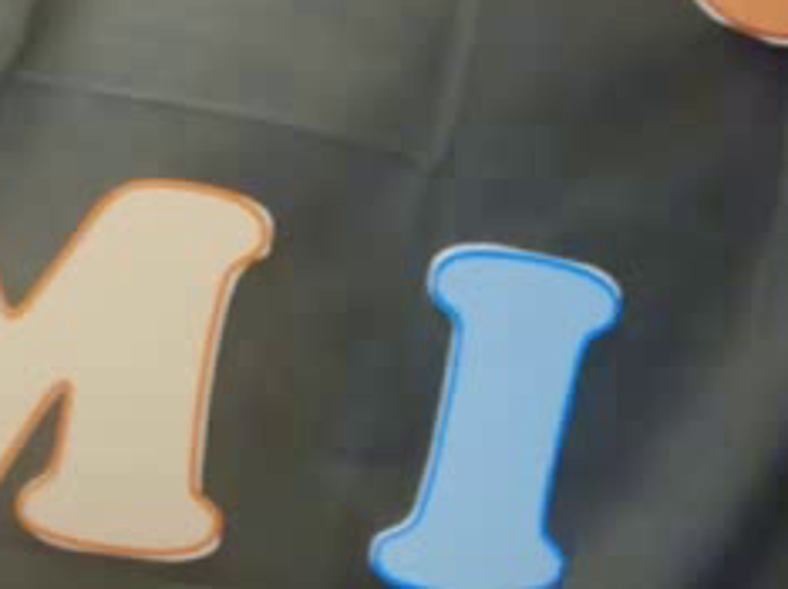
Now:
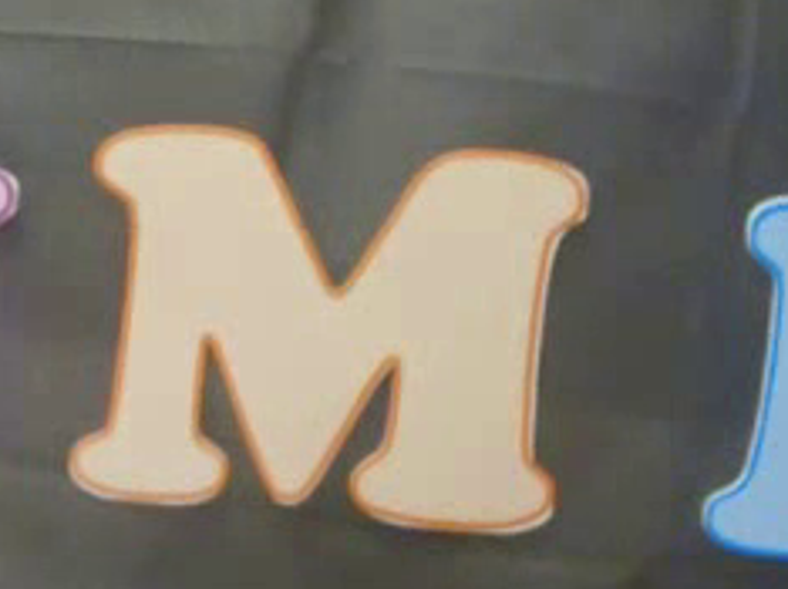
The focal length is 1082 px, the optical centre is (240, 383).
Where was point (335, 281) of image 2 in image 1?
[11, 302]
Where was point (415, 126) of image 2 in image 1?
[106, 152]
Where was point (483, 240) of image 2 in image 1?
[162, 270]
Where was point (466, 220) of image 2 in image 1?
[146, 249]
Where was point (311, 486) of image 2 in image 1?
out of view
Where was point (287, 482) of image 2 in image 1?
out of view
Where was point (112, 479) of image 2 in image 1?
out of view
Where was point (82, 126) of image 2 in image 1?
out of view
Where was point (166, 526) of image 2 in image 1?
out of view
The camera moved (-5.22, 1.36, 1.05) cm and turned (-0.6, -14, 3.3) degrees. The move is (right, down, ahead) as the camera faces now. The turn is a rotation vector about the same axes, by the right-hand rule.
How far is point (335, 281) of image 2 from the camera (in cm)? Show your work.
In image 1: (11, 302)
Lens distortion: too large to triangulate
Depth by eye ≈ 82.2 cm
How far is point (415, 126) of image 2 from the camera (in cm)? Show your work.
In image 1: (106, 152)
Lens distortion: too large to triangulate
Depth by eye ≈ 81.0 cm
